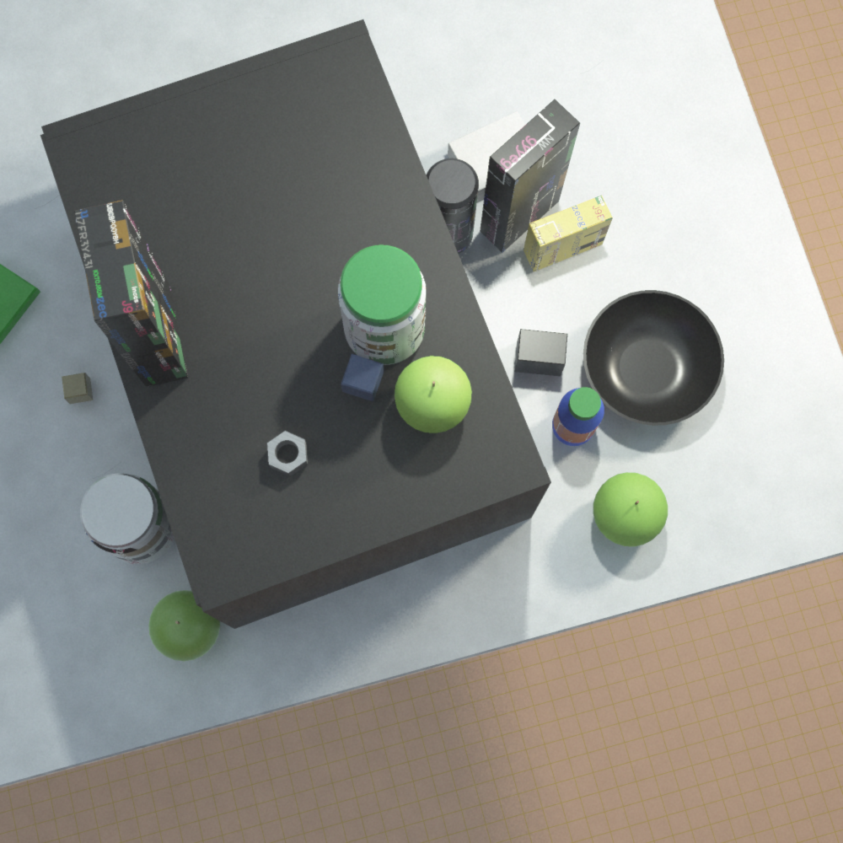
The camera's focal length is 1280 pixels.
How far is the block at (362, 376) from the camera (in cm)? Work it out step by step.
Actual size ≈ 3.3 cm
Edges: (356, 396), (368, 359)
Size in the image = √((368 − 356)² + (396 − 359)²) = 39 px
Distance from the camera = focal length × actual size ÷ size in the image = 1280 × 3.3 ÷ 39 = 108.3 cm
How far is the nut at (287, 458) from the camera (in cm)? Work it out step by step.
Actual size ≈ 3.9 cm
Edges: (285, 431), (289, 475)
Size in the image = √((289 − 285)² + (475 − 431)²) = 44 px
Distance from the camera = focal length × actual size ÷ size in the image = 1280 × 3.9 ÷ 44 = 113.5 cm
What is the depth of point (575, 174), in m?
1.385
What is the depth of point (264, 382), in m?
1.129
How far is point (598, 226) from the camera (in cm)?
130.1
